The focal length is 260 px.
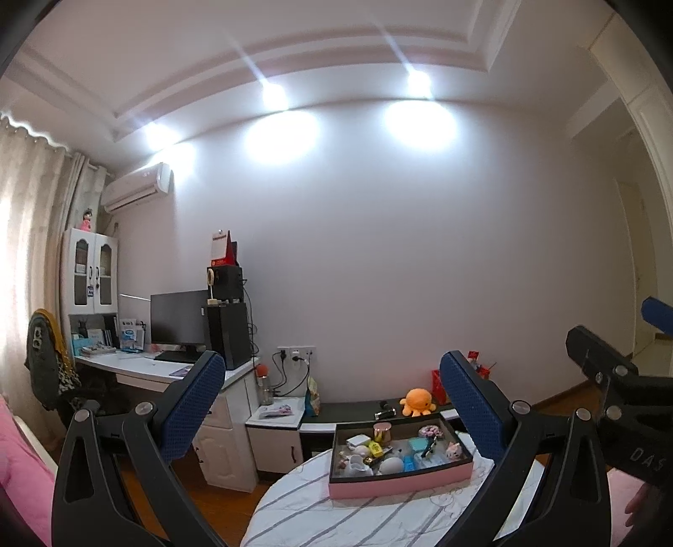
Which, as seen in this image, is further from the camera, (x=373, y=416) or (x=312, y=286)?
(x=312, y=286)

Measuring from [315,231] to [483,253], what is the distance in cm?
114.0

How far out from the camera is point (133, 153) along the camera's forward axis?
177.9 centimetres

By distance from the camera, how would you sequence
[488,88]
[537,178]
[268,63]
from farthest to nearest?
[537,178] → [488,88] → [268,63]

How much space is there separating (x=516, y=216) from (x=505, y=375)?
1153mm

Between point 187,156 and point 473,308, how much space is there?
2.51 meters

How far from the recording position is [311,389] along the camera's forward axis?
1373 millimetres

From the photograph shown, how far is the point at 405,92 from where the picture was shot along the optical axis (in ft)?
5.20

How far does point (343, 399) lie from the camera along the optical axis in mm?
1529

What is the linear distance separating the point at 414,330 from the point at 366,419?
0.61 m

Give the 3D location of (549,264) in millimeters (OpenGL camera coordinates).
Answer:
(1673, 94, -1458)

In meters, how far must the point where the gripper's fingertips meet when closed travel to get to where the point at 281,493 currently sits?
0.47

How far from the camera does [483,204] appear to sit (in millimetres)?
1544

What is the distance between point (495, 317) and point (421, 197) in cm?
95.1

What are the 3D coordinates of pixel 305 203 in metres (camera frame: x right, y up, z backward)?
(-0.165, 0.482, -1.656)

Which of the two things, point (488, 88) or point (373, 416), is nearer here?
point (373, 416)

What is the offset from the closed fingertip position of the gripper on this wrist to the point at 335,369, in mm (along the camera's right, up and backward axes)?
(30, -541, -1420)

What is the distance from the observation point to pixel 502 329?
1467 millimetres

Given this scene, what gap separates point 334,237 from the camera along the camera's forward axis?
1619 millimetres

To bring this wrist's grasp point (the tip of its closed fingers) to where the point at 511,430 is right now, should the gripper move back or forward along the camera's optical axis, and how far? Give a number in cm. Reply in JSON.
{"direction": "back", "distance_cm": 7.4}

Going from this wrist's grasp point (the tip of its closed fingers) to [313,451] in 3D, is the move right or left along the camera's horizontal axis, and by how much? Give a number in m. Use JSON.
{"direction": "left", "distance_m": 0.087}

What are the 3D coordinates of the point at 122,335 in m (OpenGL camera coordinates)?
(-1.798, -0.509, -1.671)

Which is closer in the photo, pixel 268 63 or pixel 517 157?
pixel 268 63

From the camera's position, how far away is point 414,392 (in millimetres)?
1254

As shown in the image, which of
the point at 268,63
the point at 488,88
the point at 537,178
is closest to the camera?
the point at 268,63

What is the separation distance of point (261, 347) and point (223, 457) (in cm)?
76.0

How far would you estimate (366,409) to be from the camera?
1378 mm
